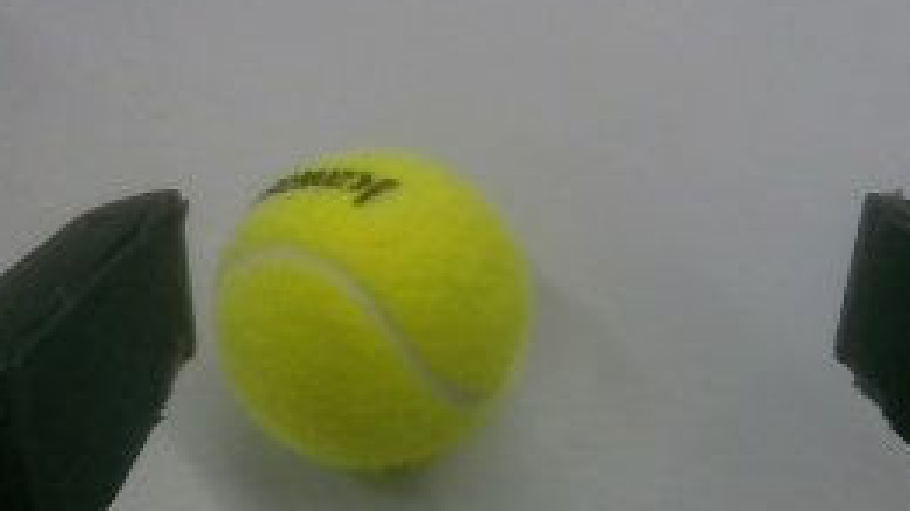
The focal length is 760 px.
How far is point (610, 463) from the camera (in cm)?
18.3
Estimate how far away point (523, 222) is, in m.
0.231
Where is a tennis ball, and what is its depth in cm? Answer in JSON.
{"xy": [369, 288], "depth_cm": 13.7}
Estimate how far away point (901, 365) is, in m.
0.085
